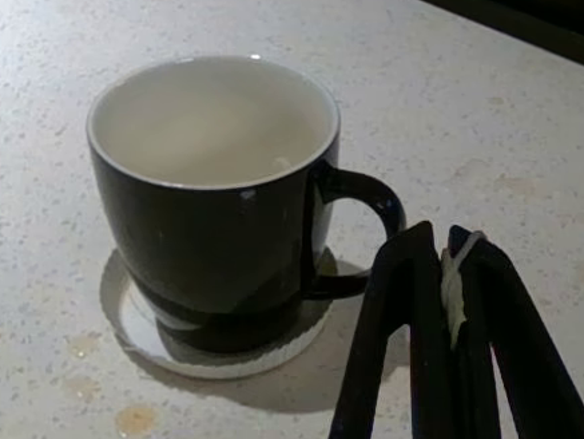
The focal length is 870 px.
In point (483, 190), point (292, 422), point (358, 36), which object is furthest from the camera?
point (358, 36)

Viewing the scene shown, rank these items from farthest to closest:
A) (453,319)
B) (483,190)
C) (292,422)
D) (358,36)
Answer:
(358,36) → (483,190) → (292,422) → (453,319)

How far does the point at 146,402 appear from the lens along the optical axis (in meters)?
0.348

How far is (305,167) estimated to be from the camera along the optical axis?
0.314 meters

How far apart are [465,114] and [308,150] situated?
190mm

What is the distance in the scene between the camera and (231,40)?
0.569m

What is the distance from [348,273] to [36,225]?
0.152m

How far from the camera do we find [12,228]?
16.97 inches

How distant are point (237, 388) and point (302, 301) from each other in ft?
0.147

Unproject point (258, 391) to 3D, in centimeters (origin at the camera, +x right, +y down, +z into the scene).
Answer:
(-1.3, 7.1, 35.3)

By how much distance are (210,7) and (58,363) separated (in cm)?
31.5

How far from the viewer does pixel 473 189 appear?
0.453 meters

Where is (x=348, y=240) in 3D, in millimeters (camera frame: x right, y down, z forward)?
(28, 11, 424)

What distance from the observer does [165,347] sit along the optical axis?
1.205 ft

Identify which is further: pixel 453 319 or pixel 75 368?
pixel 75 368

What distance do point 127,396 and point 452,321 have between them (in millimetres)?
263

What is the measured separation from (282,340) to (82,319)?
0.089 meters

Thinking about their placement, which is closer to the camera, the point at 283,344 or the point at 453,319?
the point at 453,319

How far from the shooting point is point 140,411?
34.5cm

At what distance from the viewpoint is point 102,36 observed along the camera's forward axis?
1.882 feet

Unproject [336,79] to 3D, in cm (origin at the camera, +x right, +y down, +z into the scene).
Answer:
(2.8, -8.3, 53.6)

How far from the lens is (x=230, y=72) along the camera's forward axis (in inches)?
14.18

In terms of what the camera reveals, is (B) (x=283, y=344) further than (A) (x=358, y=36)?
No
